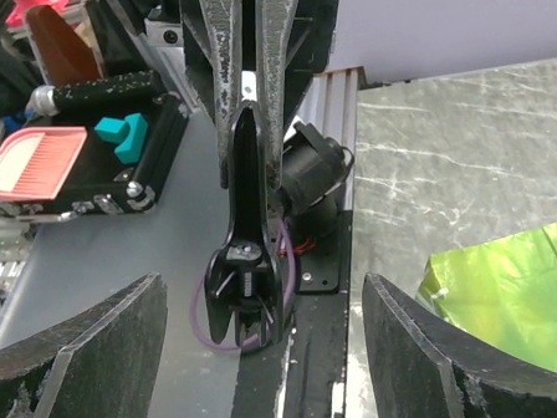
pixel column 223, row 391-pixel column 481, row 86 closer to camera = pixel column 223, row 391
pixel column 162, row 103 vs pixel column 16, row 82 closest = pixel column 162, row 103
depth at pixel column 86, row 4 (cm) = 75.9
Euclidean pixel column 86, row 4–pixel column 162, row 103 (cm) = 18.9
